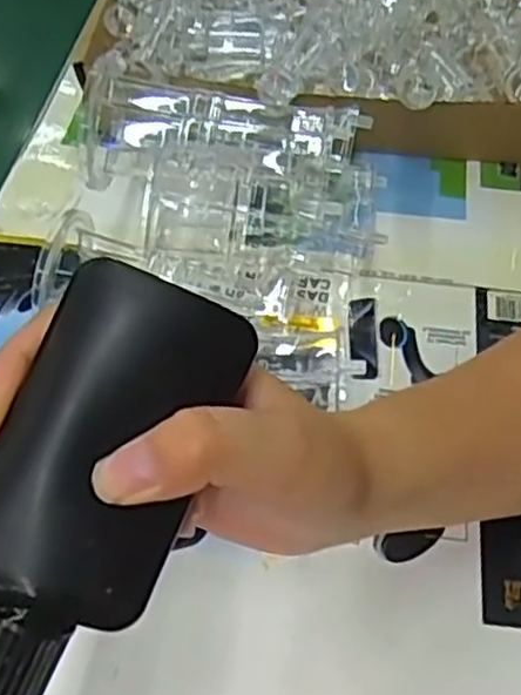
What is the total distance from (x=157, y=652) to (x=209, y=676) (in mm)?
23

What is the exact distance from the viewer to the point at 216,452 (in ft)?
0.697

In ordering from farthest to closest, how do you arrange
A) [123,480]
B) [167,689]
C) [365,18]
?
[365,18] > [167,689] > [123,480]

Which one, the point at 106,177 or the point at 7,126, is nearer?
the point at 106,177

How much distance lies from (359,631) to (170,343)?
19.0 centimetres

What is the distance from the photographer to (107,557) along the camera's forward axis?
0.714 feet

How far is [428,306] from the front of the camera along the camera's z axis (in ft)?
1.463

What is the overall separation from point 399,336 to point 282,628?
16.5 cm

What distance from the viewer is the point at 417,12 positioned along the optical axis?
53.3 cm

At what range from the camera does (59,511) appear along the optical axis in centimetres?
21.4

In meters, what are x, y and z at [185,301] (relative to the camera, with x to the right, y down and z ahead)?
(-0.020, -0.013, 0.223)

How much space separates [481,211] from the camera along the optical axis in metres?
0.482

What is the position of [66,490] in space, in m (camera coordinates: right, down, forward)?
(-0.049, 0.036, 0.214)

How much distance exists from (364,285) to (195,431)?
0.862 ft

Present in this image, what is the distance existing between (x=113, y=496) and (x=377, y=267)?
28.3 cm

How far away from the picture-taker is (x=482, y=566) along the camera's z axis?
14.27 inches

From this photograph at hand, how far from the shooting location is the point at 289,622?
1.141ft

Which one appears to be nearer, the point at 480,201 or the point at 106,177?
the point at 106,177

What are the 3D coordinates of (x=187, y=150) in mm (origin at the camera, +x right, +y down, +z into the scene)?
(-40, -106, 423)

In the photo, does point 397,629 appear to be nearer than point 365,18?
Yes

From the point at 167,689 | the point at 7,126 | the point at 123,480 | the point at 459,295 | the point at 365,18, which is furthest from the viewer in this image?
the point at 7,126

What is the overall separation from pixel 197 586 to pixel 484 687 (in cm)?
12.5

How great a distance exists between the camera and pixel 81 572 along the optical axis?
216 millimetres
